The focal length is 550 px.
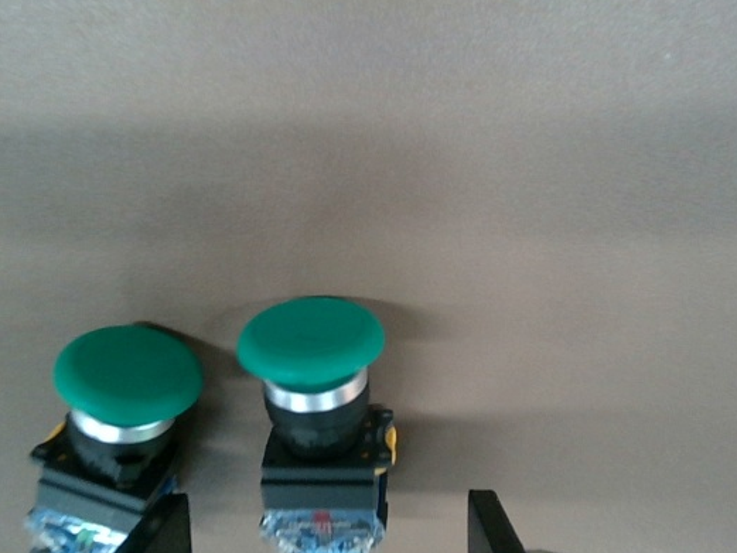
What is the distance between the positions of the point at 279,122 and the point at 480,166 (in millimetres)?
53

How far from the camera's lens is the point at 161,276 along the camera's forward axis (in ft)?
0.526

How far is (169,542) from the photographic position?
0.136 metres

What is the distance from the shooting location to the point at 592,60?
0.439 feet

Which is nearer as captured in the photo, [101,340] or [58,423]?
[101,340]

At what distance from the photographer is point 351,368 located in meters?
0.136

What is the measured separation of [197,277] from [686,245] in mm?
137

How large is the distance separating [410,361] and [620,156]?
80mm

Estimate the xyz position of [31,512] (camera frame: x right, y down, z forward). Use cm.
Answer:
(-10.2, 7.2, 16.1)

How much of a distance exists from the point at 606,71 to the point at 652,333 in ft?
0.243

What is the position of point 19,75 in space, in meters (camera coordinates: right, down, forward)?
(-0.090, -0.052, 0.142)

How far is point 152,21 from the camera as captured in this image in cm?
13.6

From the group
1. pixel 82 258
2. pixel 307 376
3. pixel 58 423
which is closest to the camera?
pixel 307 376

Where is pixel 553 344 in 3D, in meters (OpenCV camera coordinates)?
(0.055, 0.020, 0.161)

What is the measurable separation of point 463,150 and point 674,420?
10.7 centimetres

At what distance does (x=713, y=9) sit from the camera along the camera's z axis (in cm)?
12.9

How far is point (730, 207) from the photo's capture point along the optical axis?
0.144 metres

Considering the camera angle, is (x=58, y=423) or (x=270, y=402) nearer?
(x=270, y=402)

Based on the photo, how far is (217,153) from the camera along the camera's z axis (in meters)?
0.147

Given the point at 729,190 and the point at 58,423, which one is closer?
the point at 729,190

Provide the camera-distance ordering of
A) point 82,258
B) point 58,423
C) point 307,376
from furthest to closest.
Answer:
point 58,423
point 82,258
point 307,376

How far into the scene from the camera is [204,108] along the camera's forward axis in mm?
143

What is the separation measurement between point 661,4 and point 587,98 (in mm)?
25
